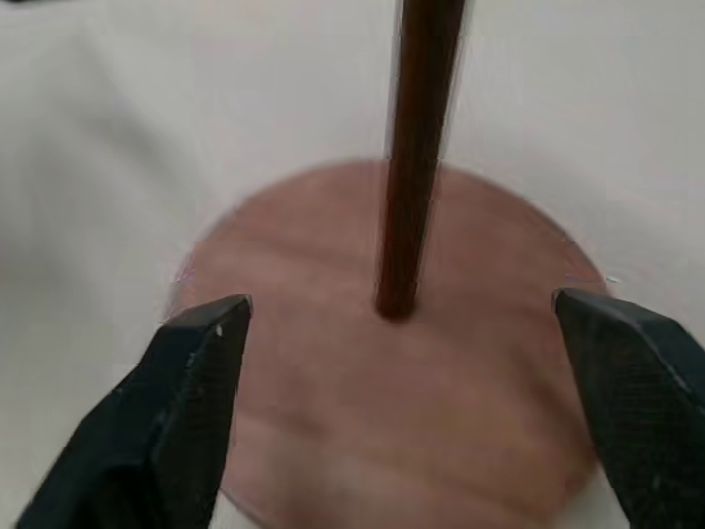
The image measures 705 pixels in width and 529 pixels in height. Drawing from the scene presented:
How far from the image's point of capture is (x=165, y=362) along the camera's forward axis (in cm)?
6.9

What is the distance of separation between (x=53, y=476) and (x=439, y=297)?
126mm

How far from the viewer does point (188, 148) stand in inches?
9.30

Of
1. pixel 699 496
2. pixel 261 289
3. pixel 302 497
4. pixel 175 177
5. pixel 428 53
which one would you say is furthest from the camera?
pixel 175 177

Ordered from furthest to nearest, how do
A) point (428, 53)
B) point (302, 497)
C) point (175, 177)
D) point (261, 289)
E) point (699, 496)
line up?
point (175, 177)
point (261, 289)
point (302, 497)
point (428, 53)
point (699, 496)

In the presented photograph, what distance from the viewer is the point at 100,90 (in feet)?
0.869

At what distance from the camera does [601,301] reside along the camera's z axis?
3.62 inches

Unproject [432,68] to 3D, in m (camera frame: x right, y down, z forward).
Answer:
(0.015, -0.037, 0.095)

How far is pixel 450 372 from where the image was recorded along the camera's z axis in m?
0.149

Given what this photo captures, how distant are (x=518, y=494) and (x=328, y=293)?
0.081 metres

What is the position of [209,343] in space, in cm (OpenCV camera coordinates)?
(-2.1, 1.2, 7.6)

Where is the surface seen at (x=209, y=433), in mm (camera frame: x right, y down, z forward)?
(-21, 25, 74)

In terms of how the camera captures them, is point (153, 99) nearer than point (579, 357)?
No

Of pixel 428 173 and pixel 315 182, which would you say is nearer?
pixel 428 173

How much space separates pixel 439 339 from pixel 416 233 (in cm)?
4.2

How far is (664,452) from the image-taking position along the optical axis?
0.220ft

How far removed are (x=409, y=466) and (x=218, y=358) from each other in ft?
0.251

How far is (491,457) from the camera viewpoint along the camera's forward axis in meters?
0.136

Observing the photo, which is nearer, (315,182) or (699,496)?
(699,496)

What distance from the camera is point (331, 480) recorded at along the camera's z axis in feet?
0.434

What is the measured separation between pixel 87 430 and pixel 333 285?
0.369ft

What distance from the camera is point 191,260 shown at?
0.608 ft

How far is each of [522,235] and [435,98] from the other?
97mm
